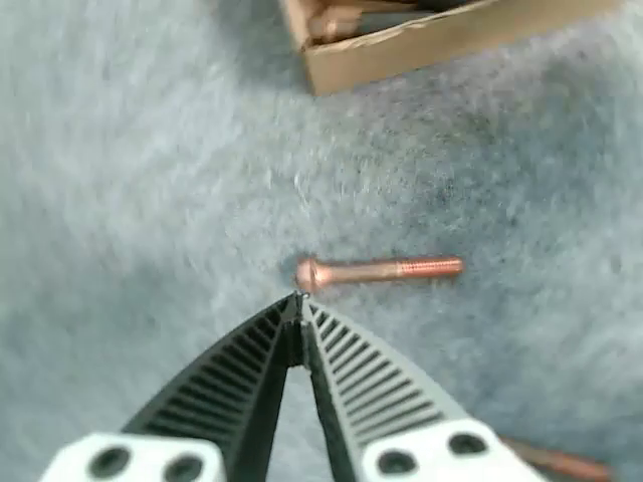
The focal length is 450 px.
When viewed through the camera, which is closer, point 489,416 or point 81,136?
point 489,416

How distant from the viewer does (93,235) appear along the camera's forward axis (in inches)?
9.14

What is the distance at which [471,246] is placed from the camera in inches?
8.54

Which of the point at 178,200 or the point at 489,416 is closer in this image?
the point at 489,416

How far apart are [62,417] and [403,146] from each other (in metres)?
0.21

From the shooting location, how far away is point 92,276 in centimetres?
22.9

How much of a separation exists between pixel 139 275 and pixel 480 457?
0.20 metres

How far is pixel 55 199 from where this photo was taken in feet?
0.78

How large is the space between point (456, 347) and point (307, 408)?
0.247ft

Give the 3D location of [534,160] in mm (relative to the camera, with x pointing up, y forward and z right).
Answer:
(39, 219, 103)

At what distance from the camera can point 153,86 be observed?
9.45 inches

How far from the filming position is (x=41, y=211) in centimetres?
23.6

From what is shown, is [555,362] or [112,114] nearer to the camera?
[555,362]

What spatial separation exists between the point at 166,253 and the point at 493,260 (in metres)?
0.16

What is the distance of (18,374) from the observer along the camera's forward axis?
0.23 metres

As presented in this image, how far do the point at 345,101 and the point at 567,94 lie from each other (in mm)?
108

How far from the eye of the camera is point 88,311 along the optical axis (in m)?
0.23

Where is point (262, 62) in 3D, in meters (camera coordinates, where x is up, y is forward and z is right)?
(0.093, 0.236, -0.031)

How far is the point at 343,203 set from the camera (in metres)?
0.22

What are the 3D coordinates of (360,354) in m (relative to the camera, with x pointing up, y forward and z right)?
(-0.026, 0.105, 0.009)

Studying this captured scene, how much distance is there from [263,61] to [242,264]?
0.11 meters
